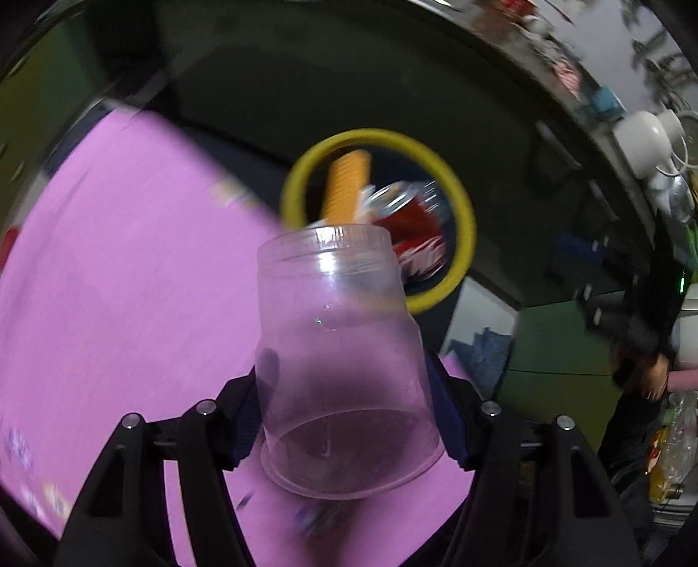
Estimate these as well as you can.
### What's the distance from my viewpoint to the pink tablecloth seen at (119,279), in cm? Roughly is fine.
17 cm

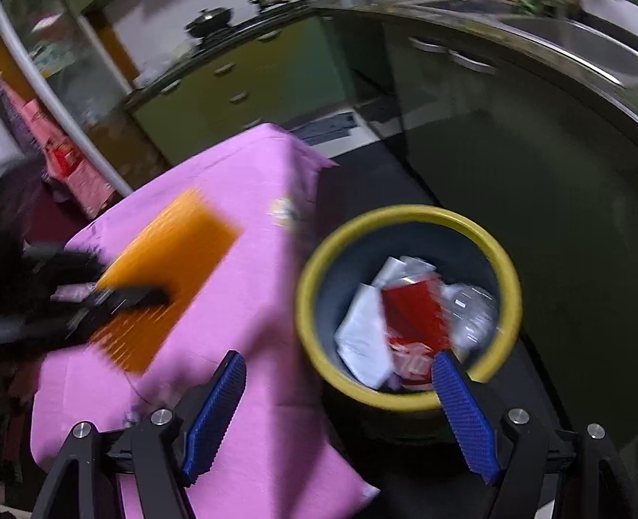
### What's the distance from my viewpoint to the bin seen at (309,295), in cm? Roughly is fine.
33 cm

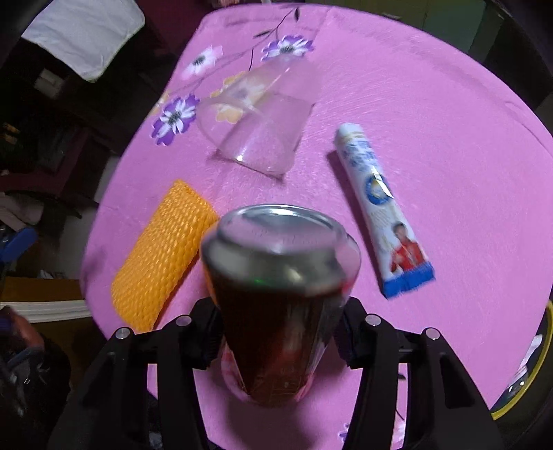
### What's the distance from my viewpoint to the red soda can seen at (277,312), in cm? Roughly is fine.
6 cm

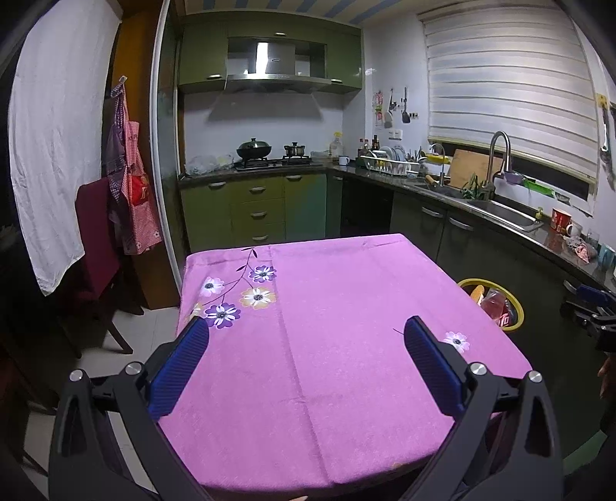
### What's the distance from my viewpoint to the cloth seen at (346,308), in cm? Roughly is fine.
44 cm

